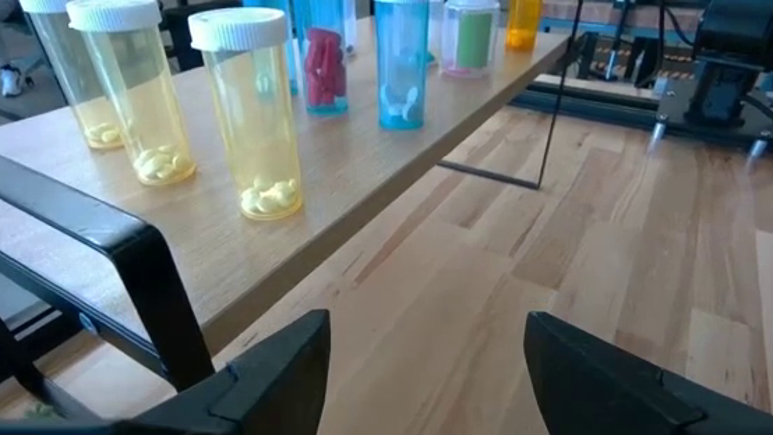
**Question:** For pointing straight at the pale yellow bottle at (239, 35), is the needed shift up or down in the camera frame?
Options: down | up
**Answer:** up

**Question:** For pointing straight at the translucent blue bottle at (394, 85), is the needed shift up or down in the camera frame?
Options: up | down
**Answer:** up

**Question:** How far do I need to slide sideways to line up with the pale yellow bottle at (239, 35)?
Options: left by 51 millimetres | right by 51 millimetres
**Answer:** left by 51 millimetres

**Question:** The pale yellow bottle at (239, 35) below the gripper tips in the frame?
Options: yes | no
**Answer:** no

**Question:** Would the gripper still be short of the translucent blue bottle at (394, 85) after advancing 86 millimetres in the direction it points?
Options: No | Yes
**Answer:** Yes

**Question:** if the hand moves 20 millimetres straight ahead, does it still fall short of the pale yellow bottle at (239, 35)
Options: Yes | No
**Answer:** Yes

